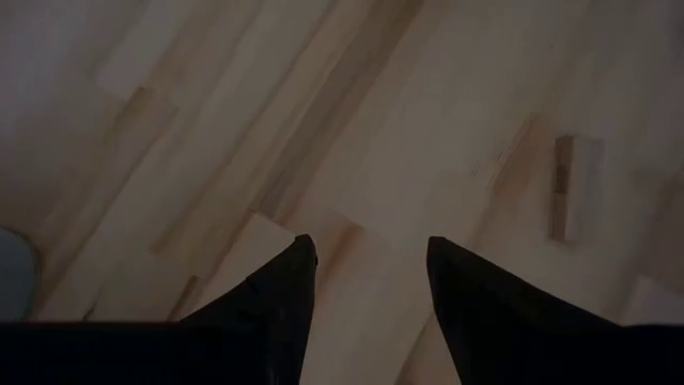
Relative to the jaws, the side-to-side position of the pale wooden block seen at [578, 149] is 6.1 inches right.
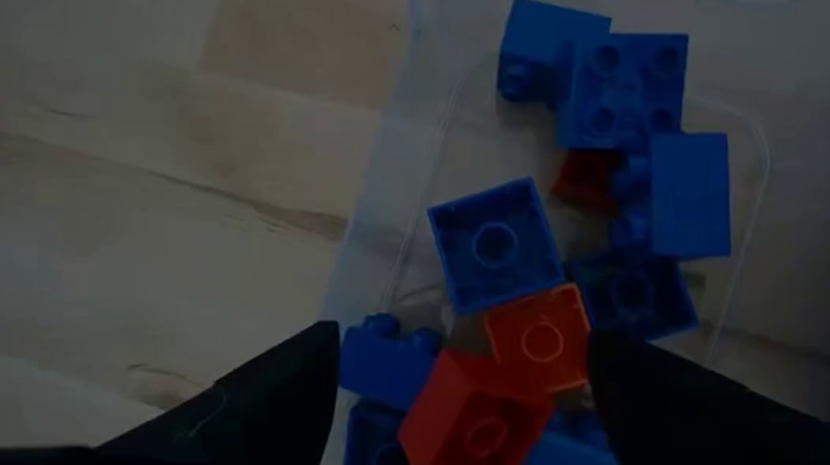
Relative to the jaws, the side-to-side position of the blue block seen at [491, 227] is 0.4 inches right.
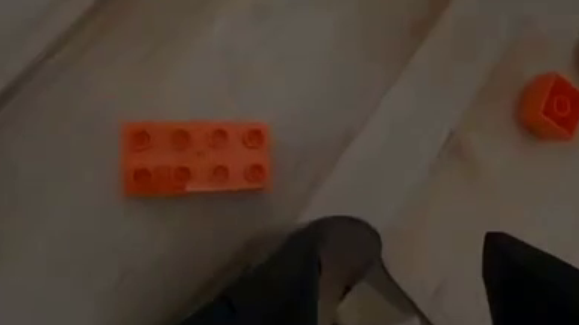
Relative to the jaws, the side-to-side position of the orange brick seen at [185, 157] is 3.5 inches left.
